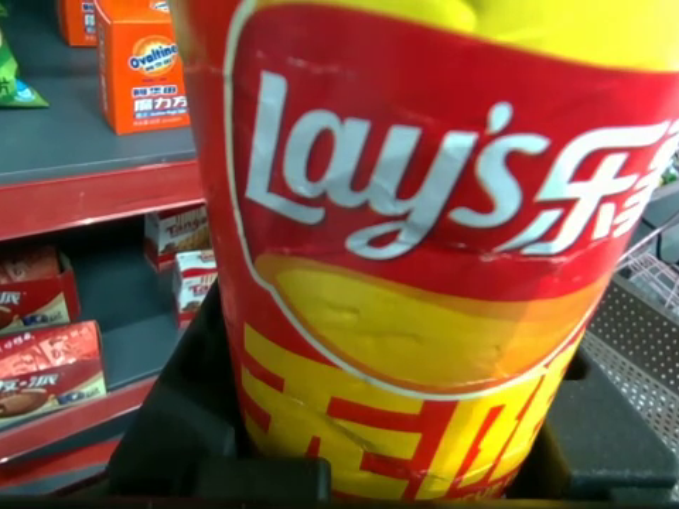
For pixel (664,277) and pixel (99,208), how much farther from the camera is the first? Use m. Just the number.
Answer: 1.470
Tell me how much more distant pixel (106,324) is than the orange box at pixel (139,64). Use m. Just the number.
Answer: 0.336
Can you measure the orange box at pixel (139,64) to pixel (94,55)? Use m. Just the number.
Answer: 0.129
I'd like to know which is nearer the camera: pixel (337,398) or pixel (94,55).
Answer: pixel (337,398)
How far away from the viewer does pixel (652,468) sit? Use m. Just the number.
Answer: 0.070
